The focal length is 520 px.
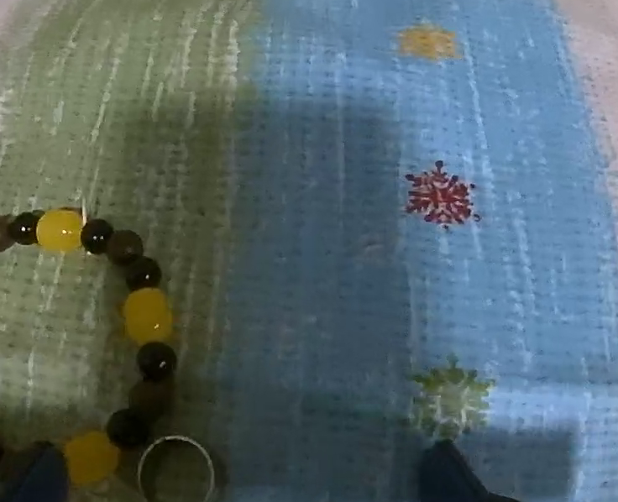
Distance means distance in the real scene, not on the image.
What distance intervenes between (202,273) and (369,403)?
5.5 centimetres

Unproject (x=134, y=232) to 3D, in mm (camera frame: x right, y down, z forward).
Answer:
(-47, -6, 136)

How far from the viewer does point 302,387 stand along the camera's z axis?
0.12m

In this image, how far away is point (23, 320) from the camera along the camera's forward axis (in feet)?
0.41

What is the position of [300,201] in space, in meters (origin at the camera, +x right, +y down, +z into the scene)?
(-0.002, -0.014, 0.144)

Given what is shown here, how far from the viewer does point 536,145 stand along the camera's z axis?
0.512 feet

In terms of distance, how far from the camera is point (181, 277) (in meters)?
0.13

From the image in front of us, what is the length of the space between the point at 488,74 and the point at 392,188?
6.4cm

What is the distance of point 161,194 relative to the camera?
14.4 cm

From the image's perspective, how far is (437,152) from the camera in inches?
6.02

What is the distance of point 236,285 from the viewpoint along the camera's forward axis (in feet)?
0.44

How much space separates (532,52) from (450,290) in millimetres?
109

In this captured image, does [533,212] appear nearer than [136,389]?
No

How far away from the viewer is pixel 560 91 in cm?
16.7

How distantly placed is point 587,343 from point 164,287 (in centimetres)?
11.8

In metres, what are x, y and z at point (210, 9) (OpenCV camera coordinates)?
(-0.035, -0.093, 0.178)

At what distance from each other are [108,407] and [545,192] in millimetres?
140

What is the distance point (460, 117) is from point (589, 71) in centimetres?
7.0

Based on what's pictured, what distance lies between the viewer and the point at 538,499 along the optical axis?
0.11 metres

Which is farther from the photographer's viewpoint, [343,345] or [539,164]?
[539,164]

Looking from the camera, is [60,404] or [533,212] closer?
[60,404]
